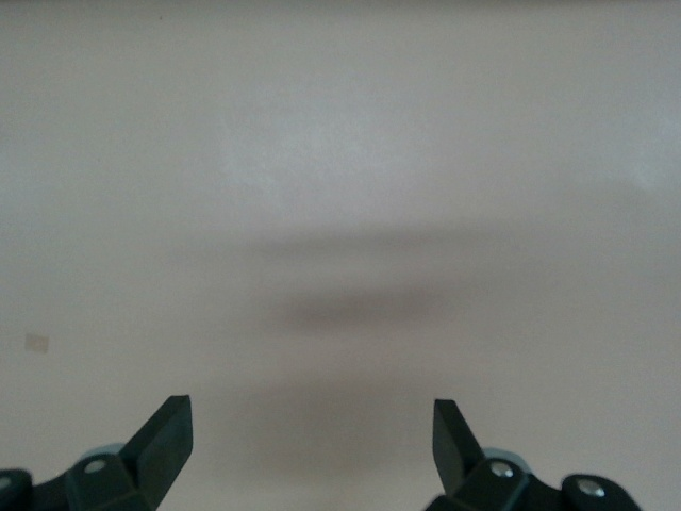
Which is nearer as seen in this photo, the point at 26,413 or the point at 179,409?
the point at 179,409

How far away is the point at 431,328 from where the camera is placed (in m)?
0.565

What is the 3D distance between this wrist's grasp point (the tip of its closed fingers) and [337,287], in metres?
0.389

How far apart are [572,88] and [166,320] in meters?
0.613

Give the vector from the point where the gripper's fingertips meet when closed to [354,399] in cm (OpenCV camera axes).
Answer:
(2.7, 14.0, 41.2)

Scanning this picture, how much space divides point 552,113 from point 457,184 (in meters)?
0.153

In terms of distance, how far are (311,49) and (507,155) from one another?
0.931 feet

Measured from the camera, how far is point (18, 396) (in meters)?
0.554

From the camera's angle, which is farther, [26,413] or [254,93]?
[26,413]

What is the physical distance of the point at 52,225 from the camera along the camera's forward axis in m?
0.524

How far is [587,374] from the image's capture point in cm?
58.4

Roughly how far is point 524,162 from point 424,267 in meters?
0.190

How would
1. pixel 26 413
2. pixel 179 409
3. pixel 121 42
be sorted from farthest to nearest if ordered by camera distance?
pixel 26 413 > pixel 121 42 > pixel 179 409

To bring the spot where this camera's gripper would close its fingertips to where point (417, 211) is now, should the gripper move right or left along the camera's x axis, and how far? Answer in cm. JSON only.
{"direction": "right", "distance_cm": 10.8}

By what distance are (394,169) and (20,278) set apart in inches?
19.94

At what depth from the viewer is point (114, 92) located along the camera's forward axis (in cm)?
50.4

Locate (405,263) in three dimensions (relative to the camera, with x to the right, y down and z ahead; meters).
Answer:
(0.084, 0.008, 0.551)

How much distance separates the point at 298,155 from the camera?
52.5 centimetres

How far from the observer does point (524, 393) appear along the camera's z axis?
584 mm

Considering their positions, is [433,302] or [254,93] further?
[433,302]

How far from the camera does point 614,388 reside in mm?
588

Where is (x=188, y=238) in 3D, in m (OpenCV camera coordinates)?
(-0.201, -0.024, 0.534)

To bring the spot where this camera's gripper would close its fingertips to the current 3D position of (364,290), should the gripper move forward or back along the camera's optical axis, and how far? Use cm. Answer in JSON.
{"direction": "forward", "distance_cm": 39.0}

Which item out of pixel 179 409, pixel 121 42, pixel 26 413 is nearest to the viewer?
pixel 179 409

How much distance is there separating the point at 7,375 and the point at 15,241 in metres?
0.184

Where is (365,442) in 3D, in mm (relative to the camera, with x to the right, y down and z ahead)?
(32, 264, 586)

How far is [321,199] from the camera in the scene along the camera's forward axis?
1.752 feet
